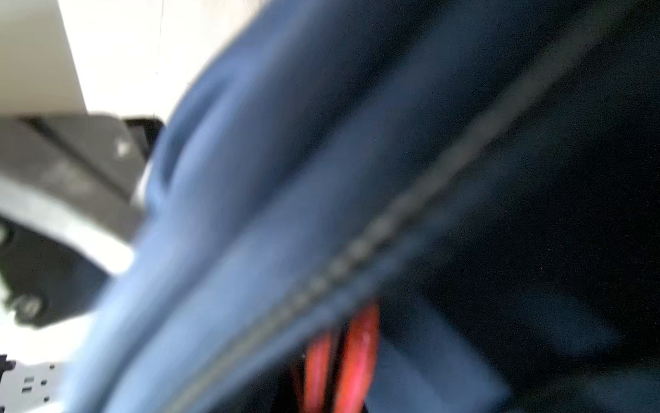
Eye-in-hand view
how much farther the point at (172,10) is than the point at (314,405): 50 cm
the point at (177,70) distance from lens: 59 cm
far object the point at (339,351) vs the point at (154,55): The point at (154,55)
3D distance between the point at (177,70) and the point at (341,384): 71 cm
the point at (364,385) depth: 6 cm
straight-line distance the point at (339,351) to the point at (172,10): 73 cm
